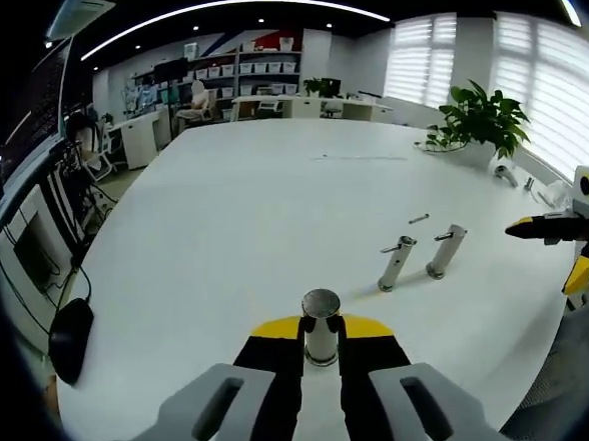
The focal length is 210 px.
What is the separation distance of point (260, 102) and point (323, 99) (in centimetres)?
190.9

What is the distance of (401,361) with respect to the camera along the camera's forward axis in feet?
0.19

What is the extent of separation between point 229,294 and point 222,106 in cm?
513.1

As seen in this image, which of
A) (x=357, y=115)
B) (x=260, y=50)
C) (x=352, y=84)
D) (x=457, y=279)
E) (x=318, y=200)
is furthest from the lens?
(x=352, y=84)

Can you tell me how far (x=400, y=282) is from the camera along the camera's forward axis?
19.9 cm

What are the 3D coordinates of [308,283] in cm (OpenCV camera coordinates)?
(1.3, 6.3, 20.4)

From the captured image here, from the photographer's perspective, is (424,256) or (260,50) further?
(260,50)

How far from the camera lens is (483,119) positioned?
478mm

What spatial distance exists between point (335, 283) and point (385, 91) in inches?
173.83

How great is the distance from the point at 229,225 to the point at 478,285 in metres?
0.34

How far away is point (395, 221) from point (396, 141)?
58.0 cm

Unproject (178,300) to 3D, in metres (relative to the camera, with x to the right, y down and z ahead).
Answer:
(-0.119, 0.079, 0.179)

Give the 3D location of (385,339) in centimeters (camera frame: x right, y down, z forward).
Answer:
(3.6, 5.0, 7.2)

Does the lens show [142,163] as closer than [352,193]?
No

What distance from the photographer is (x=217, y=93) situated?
158.03 inches

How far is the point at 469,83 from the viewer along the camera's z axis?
1.53 meters

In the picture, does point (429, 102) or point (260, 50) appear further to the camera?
point (260, 50)

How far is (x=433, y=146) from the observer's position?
25.03 inches

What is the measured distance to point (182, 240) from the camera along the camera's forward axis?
0.821 ft

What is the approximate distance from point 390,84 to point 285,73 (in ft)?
7.74

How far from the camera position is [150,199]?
0.34m

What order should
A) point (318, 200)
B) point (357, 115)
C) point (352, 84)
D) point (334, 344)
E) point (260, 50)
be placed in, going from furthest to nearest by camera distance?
1. point (352, 84)
2. point (260, 50)
3. point (357, 115)
4. point (318, 200)
5. point (334, 344)

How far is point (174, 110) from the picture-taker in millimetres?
3190
